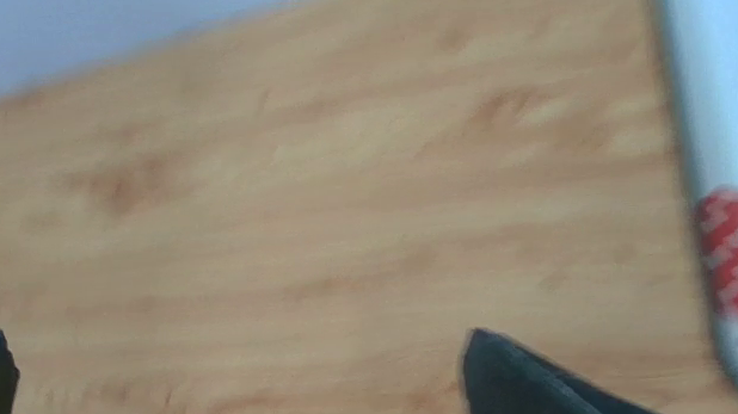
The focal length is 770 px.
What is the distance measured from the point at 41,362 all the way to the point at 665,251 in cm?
44.5

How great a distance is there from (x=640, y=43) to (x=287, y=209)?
245 millimetres

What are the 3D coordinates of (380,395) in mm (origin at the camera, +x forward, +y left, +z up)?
(453, -6, -111)

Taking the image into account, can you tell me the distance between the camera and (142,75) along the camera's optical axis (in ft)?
2.27

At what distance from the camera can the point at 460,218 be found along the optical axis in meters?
0.49

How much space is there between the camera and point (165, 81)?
0.67 m

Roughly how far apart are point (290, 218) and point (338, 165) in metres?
0.05

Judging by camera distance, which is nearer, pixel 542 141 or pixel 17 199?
pixel 542 141

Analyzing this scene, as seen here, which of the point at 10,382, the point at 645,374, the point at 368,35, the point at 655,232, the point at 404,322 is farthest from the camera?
the point at 368,35

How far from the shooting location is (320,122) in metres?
0.58

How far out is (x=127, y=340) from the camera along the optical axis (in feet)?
1.80

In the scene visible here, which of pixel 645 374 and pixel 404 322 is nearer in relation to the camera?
pixel 645 374

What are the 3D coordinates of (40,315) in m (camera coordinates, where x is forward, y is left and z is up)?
(0.595, 0.270, -0.089)

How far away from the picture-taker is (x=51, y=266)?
2.031 ft

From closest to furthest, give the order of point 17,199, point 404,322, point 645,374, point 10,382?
point 10,382 < point 645,374 < point 404,322 < point 17,199

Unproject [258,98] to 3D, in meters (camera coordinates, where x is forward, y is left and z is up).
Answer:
(0.615, 0.089, 0.086)

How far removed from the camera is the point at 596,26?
20.59 inches

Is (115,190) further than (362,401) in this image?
Yes

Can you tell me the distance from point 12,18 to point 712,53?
0.53 m

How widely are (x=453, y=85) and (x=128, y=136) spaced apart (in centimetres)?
29.1

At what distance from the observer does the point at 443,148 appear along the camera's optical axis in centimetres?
52.1

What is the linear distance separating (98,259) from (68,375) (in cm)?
9.9

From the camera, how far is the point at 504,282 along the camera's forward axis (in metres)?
0.46
